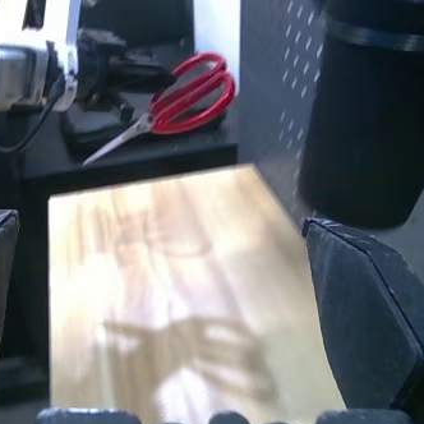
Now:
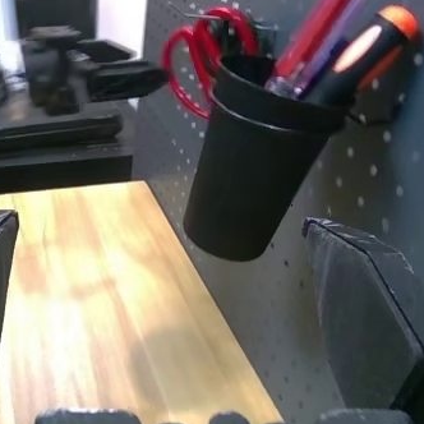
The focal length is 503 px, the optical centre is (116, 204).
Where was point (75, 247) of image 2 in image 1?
[179, 239]
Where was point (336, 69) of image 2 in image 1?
out of view
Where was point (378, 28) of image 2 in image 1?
out of view
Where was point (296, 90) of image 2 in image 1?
out of view
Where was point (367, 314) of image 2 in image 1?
on the gripper
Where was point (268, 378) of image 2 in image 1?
hidden
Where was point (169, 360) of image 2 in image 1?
[291, 361]
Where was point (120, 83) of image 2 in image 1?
moved
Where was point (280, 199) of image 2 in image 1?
out of view
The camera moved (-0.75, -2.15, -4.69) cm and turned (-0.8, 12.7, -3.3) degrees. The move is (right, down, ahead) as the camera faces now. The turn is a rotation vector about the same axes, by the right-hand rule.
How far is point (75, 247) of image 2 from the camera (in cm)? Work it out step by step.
In image 1: (179, 239)
Lens distortion: small
With the camera's turn undone = (179, 239) rotated by (0.8, -12.7, 3.3) degrees = (65, 232)
Parallax in y = 232 − 247 = -15 px
Pixels from centre = 232 − 204 = 28 px
Depth = (focal length × move down − pixels from centre × move ahead) ÷ parallax = (503 × (-2.15) − 28 × (-4.69)) ÷ (-15) = (-1081.45 − (-131.32)) ÷ (-15) = -950.13 ÷ (-15) = 63.3 cm
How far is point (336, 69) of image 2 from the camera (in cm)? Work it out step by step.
In image 1: out of view, so can't triangulate
Depth by eye ≈ 28.2 cm
